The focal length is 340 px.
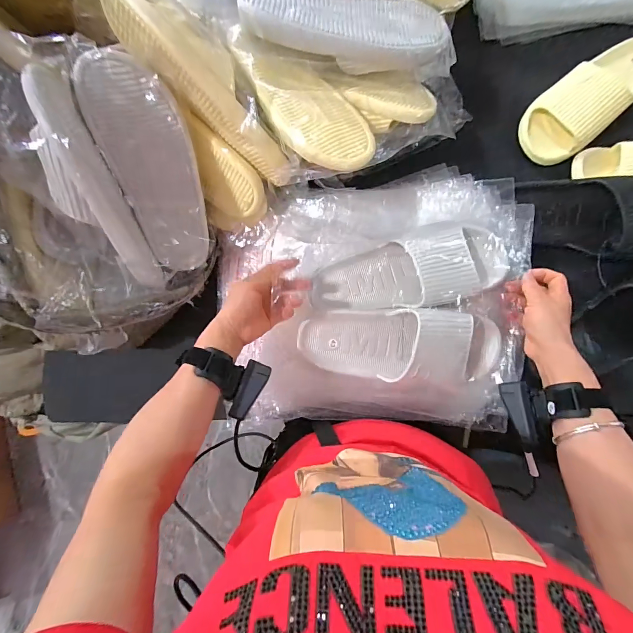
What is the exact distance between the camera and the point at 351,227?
51.9 centimetres

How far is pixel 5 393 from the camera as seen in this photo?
2.574ft

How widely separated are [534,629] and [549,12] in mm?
820

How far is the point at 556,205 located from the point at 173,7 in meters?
0.552

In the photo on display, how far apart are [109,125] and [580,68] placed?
69.2cm

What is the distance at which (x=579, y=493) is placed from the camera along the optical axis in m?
0.323

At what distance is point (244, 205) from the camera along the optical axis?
0.501 metres

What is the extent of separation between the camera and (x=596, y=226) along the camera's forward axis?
1.570 feet

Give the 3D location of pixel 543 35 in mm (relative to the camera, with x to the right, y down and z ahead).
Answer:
(388, -479, 581)

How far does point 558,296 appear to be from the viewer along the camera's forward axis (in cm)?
41.7

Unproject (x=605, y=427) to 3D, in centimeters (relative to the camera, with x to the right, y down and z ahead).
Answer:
(28.1, 10.8, 33.0)

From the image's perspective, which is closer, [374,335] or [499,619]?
[499,619]

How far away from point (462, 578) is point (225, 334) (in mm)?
309

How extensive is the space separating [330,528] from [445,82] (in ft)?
2.064

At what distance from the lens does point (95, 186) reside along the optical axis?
37.2 cm

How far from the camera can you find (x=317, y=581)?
162mm

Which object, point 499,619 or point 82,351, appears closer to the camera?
point 499,619

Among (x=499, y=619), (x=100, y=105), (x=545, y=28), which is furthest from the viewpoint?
(x=545, y=28)

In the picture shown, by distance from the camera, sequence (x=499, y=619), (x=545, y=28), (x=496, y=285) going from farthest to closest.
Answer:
(x=545, y=28), (x=496, y=285), (x=499, y=619)

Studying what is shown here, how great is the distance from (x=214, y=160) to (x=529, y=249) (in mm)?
449

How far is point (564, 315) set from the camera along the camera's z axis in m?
0.397

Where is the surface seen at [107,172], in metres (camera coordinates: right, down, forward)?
(-0.255, -0.176, 0.415)

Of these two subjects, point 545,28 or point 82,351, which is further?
point 545,28
